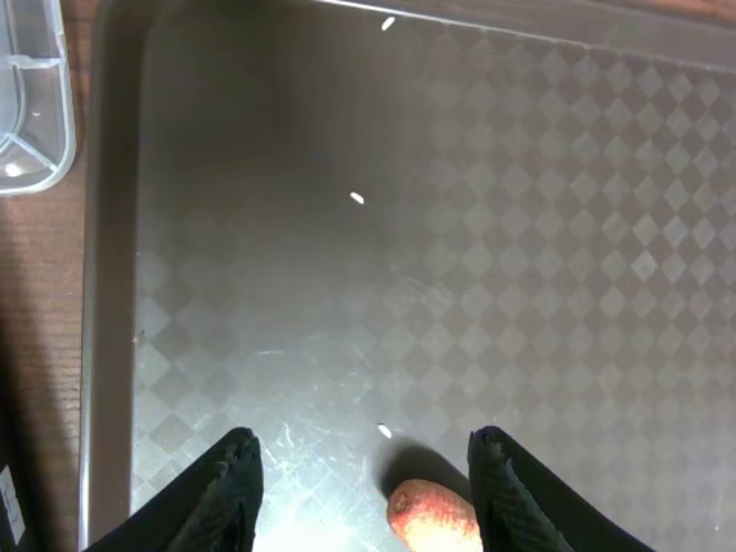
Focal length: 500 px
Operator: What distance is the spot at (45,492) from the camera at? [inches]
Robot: ~7.0 in
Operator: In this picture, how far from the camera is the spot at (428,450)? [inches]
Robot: ~8.5 in
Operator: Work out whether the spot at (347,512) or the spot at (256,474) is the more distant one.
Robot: the spot at (347,512)
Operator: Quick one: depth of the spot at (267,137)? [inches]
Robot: ~7.7 in
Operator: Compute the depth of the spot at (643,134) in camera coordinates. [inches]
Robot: ~9.5 in
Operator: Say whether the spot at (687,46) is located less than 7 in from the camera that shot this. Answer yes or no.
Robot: no
